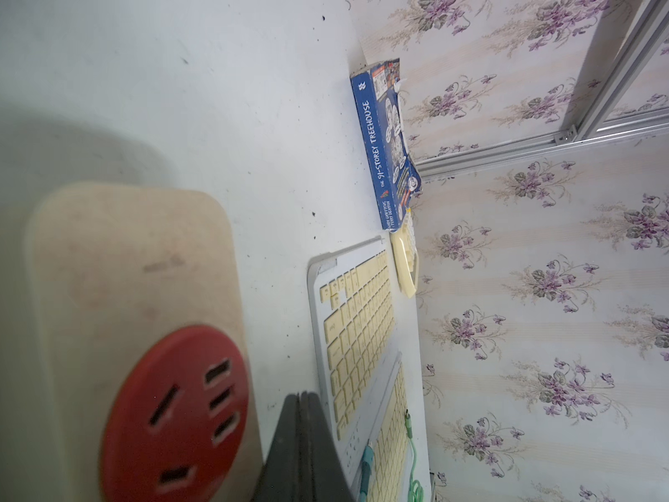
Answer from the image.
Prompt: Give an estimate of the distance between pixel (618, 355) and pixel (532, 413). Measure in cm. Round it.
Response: 20

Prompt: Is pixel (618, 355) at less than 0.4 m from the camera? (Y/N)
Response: N

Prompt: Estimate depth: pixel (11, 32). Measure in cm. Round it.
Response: 6

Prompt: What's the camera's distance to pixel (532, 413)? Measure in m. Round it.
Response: 0.69

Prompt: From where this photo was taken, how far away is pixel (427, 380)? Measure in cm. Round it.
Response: 77

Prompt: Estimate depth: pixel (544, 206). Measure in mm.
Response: 755

